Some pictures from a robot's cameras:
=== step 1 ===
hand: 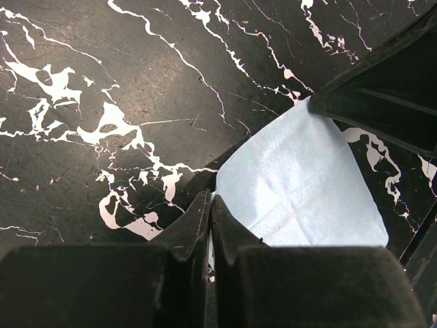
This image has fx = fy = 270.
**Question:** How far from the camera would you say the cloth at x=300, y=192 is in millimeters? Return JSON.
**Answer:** {"answer_mm": 189}

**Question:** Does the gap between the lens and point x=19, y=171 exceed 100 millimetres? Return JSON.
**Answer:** {"answer": true}

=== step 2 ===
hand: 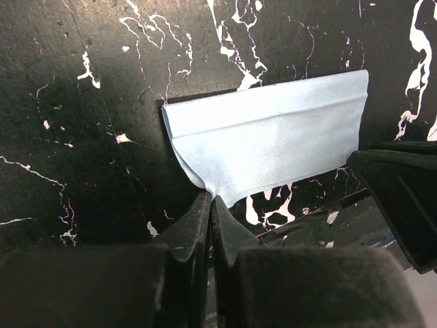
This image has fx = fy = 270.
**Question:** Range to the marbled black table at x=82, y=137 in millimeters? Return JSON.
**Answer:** {"answer_mm": 130}

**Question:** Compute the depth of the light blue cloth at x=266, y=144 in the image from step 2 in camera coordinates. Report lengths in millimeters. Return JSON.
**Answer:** {"answer_mm": 167}

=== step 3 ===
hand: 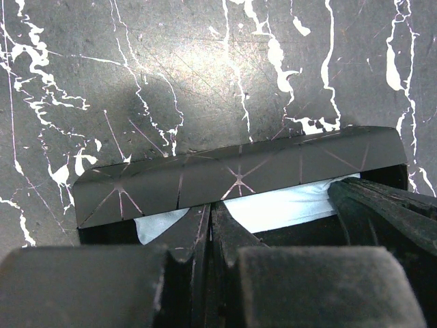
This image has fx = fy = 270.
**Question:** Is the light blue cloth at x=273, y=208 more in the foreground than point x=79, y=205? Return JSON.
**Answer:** {"answer": false}

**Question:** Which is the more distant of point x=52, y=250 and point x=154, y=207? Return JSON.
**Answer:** {"answer": "point x=154, y=207"}

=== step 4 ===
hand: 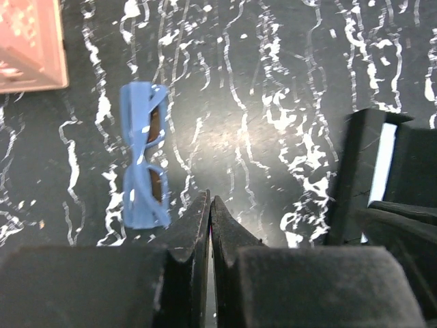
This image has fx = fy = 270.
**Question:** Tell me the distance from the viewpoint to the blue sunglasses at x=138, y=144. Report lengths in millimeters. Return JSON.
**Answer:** {"answer_mm": 253}

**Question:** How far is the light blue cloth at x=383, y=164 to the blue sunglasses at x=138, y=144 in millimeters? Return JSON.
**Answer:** {"answer_mm": 269}

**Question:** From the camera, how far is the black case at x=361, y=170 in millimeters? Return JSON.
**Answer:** {"answer_mm": 273}

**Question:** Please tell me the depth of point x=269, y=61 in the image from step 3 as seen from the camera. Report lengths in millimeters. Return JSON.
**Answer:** {"answer_mm": 142}

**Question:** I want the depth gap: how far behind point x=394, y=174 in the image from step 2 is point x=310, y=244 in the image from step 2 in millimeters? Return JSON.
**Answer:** {"answer_mm": 61}

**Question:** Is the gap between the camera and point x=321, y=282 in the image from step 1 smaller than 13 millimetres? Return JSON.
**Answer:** {"answer": false}

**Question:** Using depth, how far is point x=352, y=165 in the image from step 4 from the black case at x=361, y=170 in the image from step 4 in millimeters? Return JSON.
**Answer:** {"answer_mm": 11}

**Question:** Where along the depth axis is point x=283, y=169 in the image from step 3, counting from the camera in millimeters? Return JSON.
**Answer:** {"answer_mm": 123}

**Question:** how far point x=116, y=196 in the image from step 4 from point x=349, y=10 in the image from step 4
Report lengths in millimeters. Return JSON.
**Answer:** {"answer_mm": 330}

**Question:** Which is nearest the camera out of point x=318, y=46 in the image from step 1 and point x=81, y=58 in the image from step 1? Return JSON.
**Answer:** {"answer": "point x=81, y=58 in the image from step 1"}

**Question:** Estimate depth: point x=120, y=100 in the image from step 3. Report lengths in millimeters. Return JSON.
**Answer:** {"answer_mm": 132}

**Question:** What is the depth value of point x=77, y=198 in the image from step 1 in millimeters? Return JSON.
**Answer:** {"answer_mm": 154}

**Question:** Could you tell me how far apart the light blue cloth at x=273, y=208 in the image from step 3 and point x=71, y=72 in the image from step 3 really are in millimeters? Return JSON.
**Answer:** {"answer_mm": 125}

